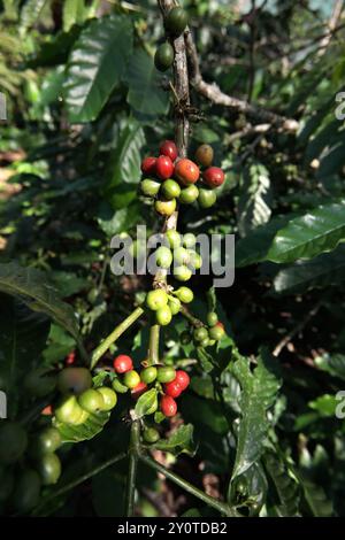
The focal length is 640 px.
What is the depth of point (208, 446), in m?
0.69
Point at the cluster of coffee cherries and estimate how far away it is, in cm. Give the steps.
Pixel: (181, 178)
Edges: (142, 180), (224, 176)
Span in the image = √((224 - 142)² + (180 - 176)²) = 82 px
Physical span ≈ 5.6 cm
Depth = focal length · physical span / span in the image = 640 · 5.6 / 82 = 43.7 cm
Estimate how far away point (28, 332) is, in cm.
46.8
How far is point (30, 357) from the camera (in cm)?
45.5
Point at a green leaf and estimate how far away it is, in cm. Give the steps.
Pixel: (254, 408)
Edges: (243, 472), (262, 351)
Span in the image = √((262 - 243)² + (472 - 351)²) = 122 px
Physical span ≈ 10.1 cm
Depth = focal length · physical span / span in the image = 640 · 10.1 / 122 = 53.0 cm
